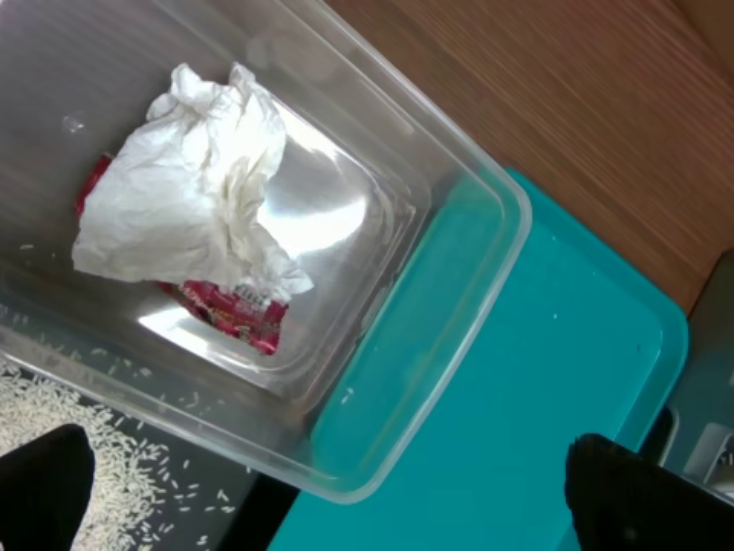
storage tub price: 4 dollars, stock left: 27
**closest to cam between the napkin located at (x=201, y=175) and the spot at (x=321, y=179)?**
the napkin located at (x=201, y=175)

**Could you check which is nearer to the camera, the spot at (x=101, y=241) or the spot at (x=719, y=161)?**
the spot at (x=101, y=241)

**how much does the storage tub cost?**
4 dollars

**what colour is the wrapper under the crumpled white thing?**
it's red.

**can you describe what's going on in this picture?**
a clear plastic container holds a crumpled white tissue and a shiny red wrapper, and it overlaps a flat teal tray or lid. there are lots of white rice-like grains on a dark surface at the lower left, and a brown wood-grain surface at the upper right. dark gripper fingers poke in at the bottom corners.

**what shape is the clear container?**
rectangular with rounded corners

**Which is closer to where the photo was taken from, the spot at (x=38, y=84) or the spot at (x=347, y=453)?**
the spot at (x=38, y=84)

